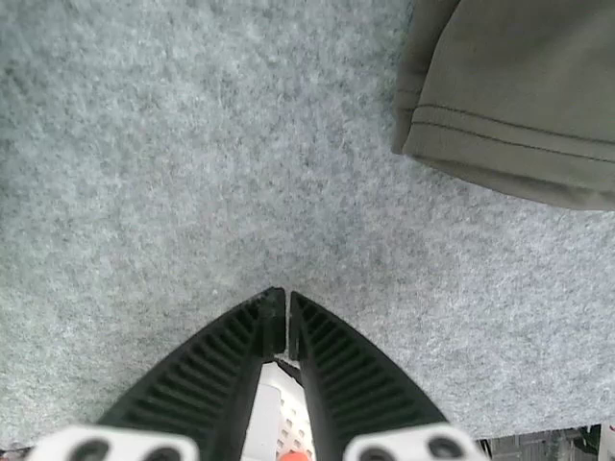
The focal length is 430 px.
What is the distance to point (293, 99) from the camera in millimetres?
198

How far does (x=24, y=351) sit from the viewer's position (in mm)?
258

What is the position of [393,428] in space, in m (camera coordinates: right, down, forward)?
(0.014, 0.037, 0.082)

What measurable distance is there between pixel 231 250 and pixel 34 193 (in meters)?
0.101

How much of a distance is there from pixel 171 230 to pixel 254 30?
10.6cm

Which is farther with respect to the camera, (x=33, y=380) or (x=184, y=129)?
(x=33, y=380)

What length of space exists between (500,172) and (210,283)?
0.155 m

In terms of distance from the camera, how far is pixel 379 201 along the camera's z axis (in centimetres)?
21.7

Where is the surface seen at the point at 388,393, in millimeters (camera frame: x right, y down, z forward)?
(15, 34, 91)

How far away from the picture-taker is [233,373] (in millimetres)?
97

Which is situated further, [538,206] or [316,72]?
[538,206]

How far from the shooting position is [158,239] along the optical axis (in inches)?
8.93

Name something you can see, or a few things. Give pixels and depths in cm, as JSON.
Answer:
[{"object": "folded olive shirt", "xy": [509, 86], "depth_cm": 16.6}]

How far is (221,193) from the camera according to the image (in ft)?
0.708

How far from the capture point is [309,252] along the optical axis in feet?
0.750

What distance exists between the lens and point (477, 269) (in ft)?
0.762

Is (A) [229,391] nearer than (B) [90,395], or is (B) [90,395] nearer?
(A) [229,391]

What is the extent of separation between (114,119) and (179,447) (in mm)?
171
